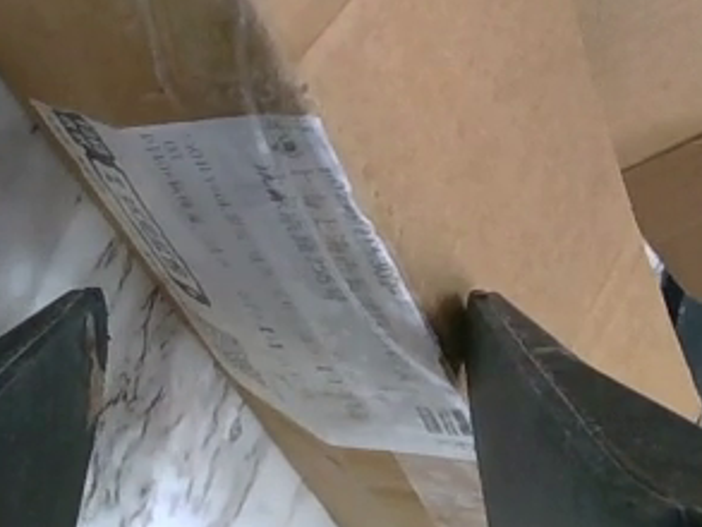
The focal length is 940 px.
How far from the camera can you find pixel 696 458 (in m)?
0.08

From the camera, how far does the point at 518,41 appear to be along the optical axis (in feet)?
0.50

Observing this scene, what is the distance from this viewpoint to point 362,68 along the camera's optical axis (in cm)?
12.1

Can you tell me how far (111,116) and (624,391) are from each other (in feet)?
0.27

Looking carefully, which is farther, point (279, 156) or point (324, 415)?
point (324, 415)

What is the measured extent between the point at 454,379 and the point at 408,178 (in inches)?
1.34

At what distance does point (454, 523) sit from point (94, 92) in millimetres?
111

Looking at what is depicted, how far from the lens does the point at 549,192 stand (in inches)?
6.58

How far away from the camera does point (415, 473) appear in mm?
181

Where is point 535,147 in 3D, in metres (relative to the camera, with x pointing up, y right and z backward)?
(0.020, 0.032, -0.161)

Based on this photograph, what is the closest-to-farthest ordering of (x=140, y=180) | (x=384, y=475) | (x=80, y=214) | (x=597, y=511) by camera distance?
(x=597, y=511)
(x=140, y=180)
(x=80, y=214)
(x=384, y=475)

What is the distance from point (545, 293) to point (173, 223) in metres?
0.07

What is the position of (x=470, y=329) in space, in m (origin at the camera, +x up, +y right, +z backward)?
(-0.009, 0.018, -0.140)

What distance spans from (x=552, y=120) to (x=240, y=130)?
6.7 centimetres

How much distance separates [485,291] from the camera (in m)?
0.15

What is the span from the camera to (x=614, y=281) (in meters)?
0.19

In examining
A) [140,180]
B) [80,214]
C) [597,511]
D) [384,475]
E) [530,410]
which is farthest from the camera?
[384,475]

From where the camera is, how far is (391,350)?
0.15 m

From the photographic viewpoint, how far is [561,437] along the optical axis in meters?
0.09

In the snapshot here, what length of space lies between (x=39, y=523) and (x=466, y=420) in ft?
0.23

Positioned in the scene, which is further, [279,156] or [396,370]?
[396,370]

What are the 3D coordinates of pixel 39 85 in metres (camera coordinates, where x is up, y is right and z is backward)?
(0.028, -0.050, -0.146)
